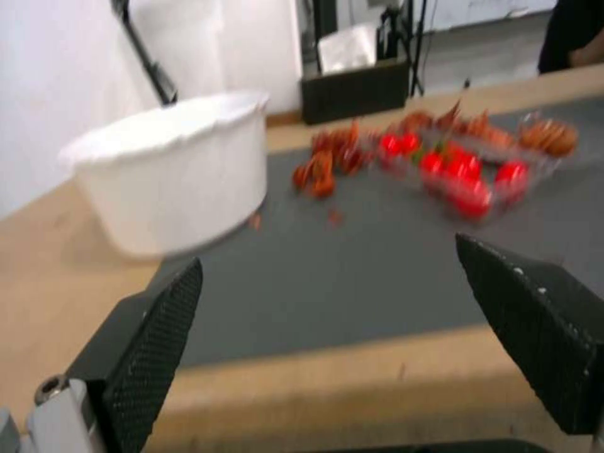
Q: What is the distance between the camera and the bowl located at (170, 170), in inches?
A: around 10.4 inches
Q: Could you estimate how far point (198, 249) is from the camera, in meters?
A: around 0.314 meters
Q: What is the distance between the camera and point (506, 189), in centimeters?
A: around 25.9 centimeters
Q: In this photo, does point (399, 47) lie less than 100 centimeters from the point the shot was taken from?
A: nope
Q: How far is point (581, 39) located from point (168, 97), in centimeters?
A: around 208.9 centimeters
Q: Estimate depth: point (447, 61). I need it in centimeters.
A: around 263.1 centimeters
